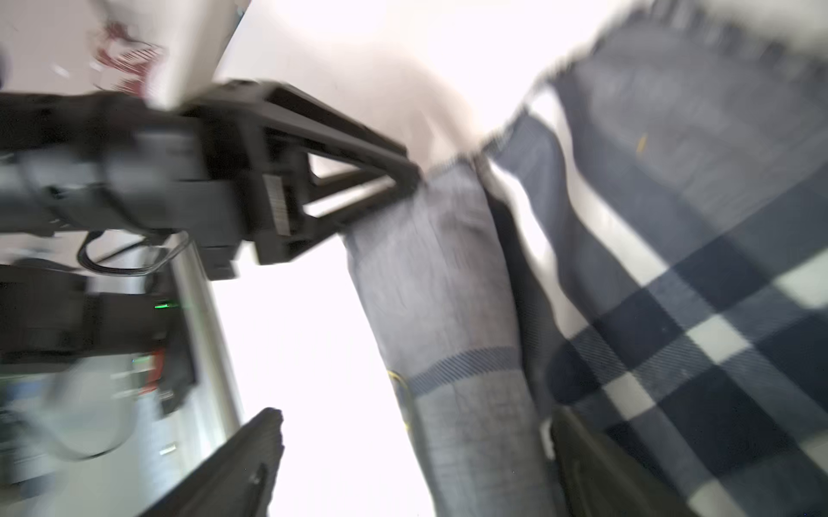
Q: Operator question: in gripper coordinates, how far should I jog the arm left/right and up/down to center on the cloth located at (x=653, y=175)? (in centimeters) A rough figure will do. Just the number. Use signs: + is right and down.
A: (11, -6)
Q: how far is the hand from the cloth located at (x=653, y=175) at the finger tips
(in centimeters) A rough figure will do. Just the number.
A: 15
